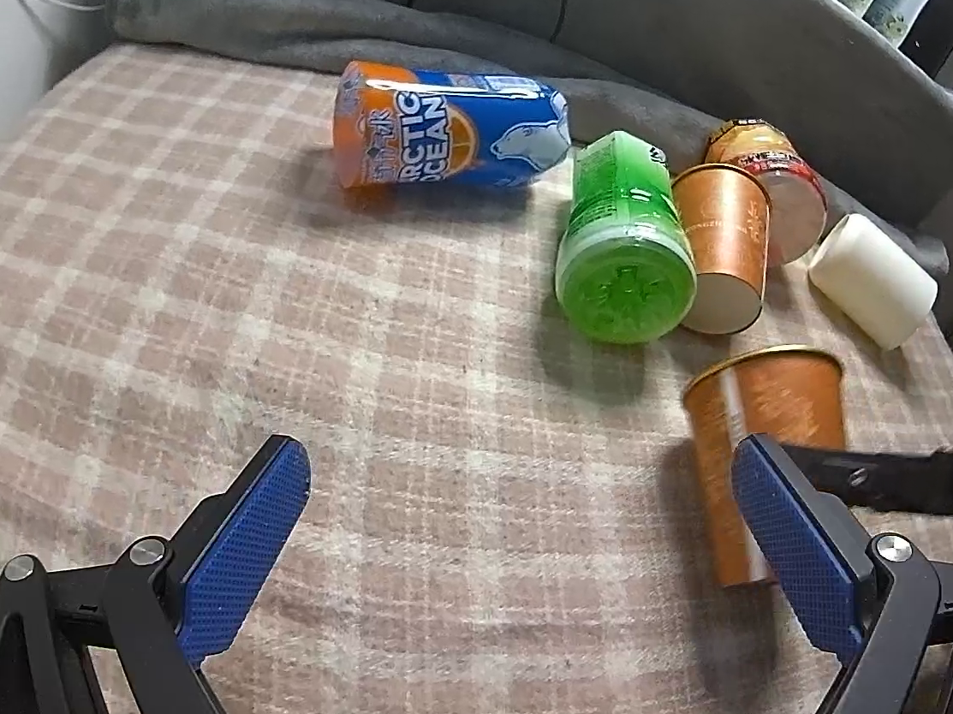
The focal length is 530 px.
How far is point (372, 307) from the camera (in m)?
0.222
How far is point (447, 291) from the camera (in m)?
0.245
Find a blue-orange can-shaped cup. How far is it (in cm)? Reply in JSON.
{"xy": [402, 127], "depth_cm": 23.4}
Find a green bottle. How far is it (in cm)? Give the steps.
Pixel: (625, 263)
Endpoints: (557, 257), (679, 223)
Apparent span = sqrt((679 - 557)^2 + (257 - 223)^2) = 127 px
Actual span: about 5.8 cm
Distance from the camera = focal length * actual span / apparent span = 530 * 5.8 / 127 = 24.2 cm
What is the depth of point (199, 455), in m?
0.150
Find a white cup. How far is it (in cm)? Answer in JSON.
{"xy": [858, 266], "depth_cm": 33.7}
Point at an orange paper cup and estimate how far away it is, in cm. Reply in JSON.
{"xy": [725, 209], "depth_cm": 27.8}
